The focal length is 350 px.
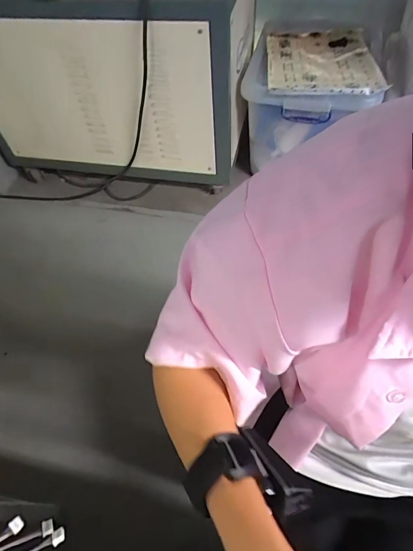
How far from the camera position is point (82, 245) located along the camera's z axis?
1.50 meters

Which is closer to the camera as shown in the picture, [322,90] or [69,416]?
[69,416]

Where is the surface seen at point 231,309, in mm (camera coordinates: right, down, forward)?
(19, 25, 260)

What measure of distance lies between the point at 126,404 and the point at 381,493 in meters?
0.80

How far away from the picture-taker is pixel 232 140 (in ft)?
4.73

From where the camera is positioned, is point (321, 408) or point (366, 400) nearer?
point (366, 400)

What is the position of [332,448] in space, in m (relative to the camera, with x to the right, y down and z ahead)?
(0.139, 0.192, 0.385)

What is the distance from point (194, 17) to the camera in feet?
3.36

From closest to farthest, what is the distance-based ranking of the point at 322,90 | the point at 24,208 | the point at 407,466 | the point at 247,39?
the point at 407,466 < the point at 322,90 < the point at 247,39 < the point at 24,208

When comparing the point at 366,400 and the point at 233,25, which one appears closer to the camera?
the point at 366,400

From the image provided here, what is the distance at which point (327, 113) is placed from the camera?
1233 millimetres

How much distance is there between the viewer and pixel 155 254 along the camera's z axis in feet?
4.96

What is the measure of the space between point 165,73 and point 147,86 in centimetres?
7.5

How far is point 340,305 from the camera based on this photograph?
193 mm

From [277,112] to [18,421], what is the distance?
1.55 m

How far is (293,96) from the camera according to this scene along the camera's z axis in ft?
3.96

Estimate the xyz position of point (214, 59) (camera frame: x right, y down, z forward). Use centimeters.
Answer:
(2.6, -67.5, 108.5)

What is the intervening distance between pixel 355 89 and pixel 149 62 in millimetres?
699

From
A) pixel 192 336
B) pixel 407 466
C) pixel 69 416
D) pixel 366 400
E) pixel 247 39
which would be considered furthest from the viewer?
pixel 247 39

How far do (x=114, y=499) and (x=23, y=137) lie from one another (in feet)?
4.60

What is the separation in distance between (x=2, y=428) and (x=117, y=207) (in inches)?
37.05

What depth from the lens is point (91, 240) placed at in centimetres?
148.9

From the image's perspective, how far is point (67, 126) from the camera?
56.04 inches
